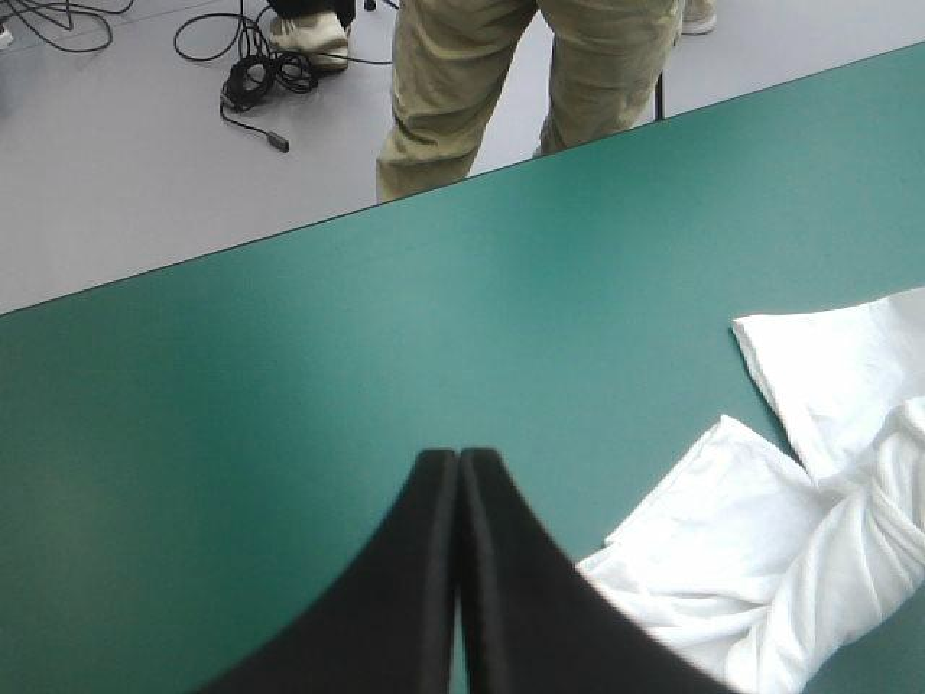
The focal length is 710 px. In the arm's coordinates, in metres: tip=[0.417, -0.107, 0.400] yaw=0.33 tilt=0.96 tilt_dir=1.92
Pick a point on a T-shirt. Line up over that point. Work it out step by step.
T-shirt: at (781, 537)
Spot straight below the gripper: below the image
Gap right in the image: about 0.179 m
Gap up in the image: about 0.082 m
Image right, in the arm's axes = (cos(yaw), sin(yaw)) = (cos(0.33), sin(0.33)) = (0.946, 0.324)
Image up, in the arm's axes = (-sin(yaw), cos(yaw)) = (-0.324, 0.946)
Move = gap right * image right + gap up * image up = 0.179 * (0.946, 0.324) + 0.082 * (-0.324, 0.946) = (0.143, 0.136) m
New position = tip + move = (0.417, -0.107) + (0.143, 0.136) = (0.560, 0.029) m
Length of the move = sqrt(0.143^2 + 0.136^2) = 0.197 m
Lined up to begin with (within 0.02 m)? 0.197 >= 0.02, so no
